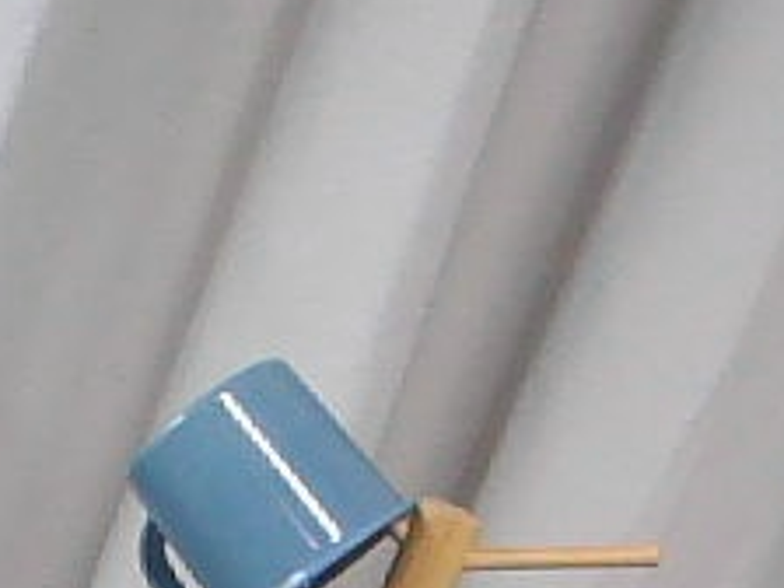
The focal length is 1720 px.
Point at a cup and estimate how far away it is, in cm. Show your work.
Position in the image: (260, 491)
Edges: (175, 422), (316, 586)
Span in pixels = √((316 − 175)² + (586 − 422)²) = 216 px
Real span ≈ 6.8 cm
Depth = focal length × real span / span in pixels = 1720 × 6.8 / 216 = 54.1 cm
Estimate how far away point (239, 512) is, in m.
0.53
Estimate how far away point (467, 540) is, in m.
0.55
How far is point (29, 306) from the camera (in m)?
0.71
